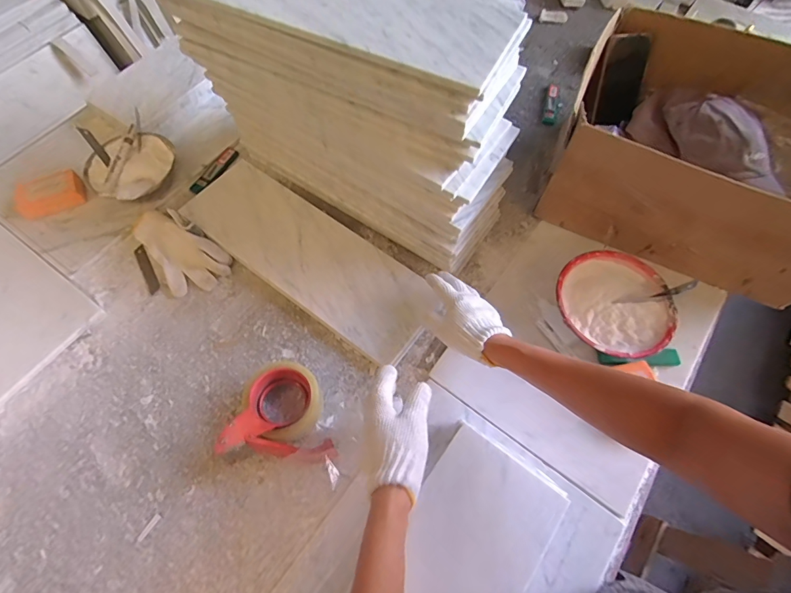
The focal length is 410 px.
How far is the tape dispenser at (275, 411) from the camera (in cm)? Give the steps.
Edge pixels: (214, 448), (335, 448)
Physical size ~ 16.1 cm
Size in the image = 335 - 214 = 121 px
Depth = focal length * physical size / size in the image = 410 * 16.1 / 121 = 54.6 cm
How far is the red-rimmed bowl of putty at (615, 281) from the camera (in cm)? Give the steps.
Edge pixels: (557, 304), (675, 304)
Physical size ~ 17.3 cm
Size in the image = 675 - 557 = 118 px
Depth = focal length * physical size / size in the image = 410 * 17.3 / 118 = 60.1 cm
